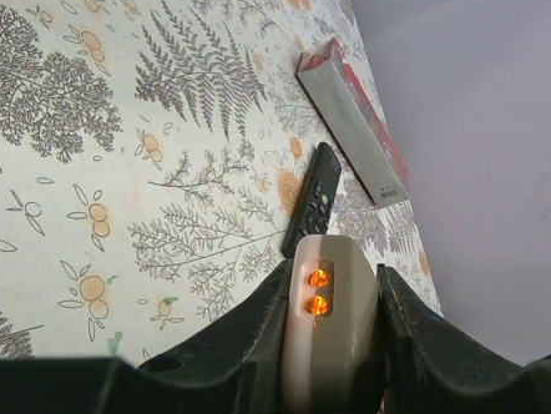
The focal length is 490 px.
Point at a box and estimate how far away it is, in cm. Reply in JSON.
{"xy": [330, 81], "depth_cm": 48.6}
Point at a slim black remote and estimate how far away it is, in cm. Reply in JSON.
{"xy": [317, 198], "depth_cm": 42.1}
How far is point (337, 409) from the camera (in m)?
0.093
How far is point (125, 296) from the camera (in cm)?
23.0
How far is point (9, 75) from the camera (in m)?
0.208
